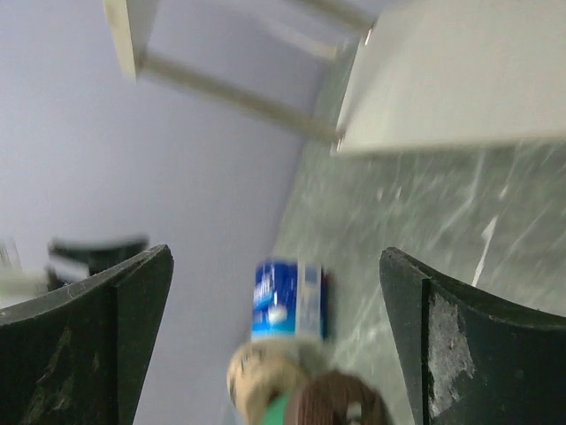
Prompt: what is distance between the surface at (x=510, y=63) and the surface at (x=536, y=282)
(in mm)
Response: 175 mm

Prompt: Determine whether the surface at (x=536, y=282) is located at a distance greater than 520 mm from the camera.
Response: no

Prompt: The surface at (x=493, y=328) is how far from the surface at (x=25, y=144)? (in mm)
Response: 767 mm

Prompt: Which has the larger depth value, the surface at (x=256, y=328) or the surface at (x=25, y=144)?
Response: the surface at (x=25, y=144)

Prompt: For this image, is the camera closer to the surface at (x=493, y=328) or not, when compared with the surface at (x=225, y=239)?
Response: yes

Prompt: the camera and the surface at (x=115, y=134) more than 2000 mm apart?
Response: no

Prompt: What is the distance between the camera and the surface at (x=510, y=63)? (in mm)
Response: 273 mm

